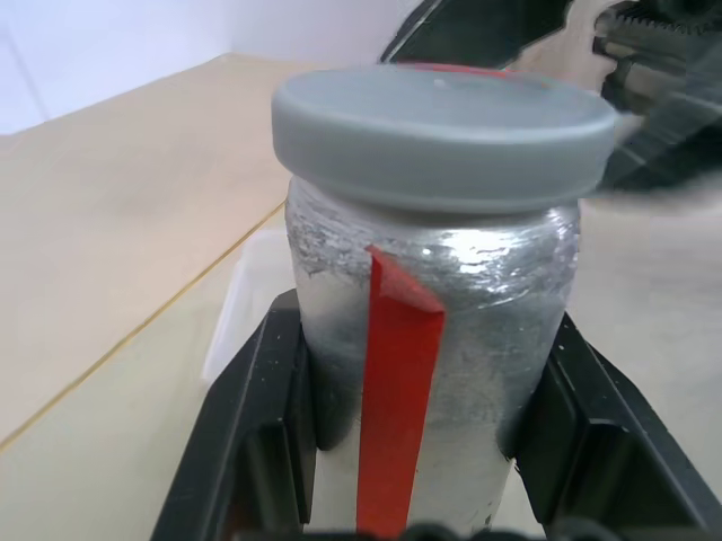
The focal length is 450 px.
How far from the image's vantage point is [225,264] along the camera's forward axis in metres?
0.33

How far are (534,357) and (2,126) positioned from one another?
0.66m

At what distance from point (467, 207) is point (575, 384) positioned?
0.03m

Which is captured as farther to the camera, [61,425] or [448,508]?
[61,425]

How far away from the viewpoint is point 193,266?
0.33 meters

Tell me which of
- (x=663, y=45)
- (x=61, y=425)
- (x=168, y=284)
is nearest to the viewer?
(x=663, y=45)

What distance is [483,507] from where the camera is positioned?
0.268 ft

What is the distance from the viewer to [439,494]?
0.07 meters

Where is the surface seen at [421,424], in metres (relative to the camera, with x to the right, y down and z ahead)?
(0.009, 0.022, 0.064)

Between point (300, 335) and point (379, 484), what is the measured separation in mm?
27

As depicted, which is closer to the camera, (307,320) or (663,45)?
(307,320)

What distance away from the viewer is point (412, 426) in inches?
2.51

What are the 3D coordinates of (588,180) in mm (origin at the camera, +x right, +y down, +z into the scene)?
(29, -12, 55)

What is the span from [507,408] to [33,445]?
24.8 centimetres

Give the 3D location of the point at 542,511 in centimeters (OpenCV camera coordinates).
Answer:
(2.9, 3.8, 7.0)

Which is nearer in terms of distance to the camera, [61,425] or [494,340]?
[494,340]

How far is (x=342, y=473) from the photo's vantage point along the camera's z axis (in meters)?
0.08

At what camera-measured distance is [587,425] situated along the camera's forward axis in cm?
6.0

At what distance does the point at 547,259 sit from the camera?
2.30 inches

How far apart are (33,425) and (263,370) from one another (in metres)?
0.23

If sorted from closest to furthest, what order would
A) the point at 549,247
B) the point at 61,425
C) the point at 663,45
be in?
the point at 549,247
the point at 663,45
the point at 61,425

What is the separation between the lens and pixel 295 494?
2.58 inches
